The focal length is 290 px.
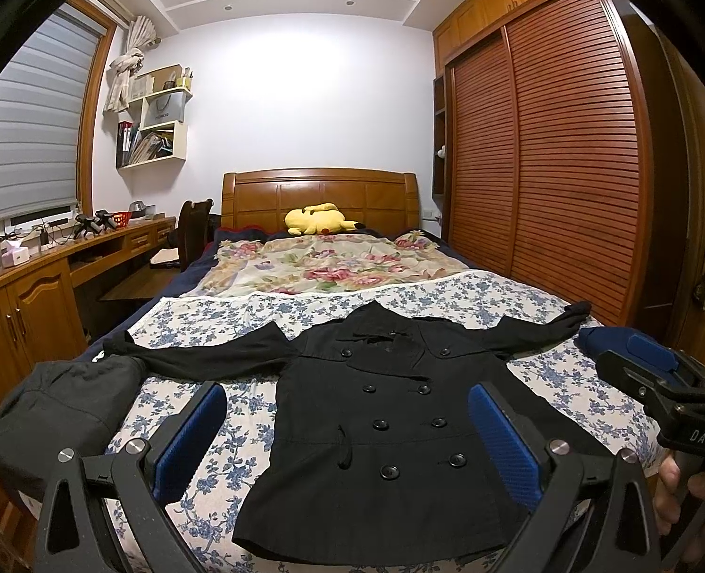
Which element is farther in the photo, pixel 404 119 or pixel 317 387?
pixel 404 119

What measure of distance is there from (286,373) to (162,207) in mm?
2032

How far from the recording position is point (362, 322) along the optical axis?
69.7cm

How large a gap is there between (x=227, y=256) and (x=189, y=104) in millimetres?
1332

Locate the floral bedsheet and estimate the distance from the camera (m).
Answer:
(567, 388), 0.432 m

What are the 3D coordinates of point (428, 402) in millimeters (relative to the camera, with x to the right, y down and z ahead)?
(125, 187, 433)

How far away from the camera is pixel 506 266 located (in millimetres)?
1231

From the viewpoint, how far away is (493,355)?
55.4 centimetres

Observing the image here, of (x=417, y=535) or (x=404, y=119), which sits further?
(x=404, y=119)

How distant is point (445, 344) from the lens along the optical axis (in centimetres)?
61.1

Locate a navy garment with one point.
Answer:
(600, 339)

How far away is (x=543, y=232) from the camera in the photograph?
0.969m

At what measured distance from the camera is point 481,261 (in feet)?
4.750

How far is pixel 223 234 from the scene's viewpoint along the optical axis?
1658mm

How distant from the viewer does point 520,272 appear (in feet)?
3.712

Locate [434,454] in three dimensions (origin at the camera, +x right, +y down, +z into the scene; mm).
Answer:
(105, 210, 312)

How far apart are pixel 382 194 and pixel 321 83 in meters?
0.994

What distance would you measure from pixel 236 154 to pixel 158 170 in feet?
2.120
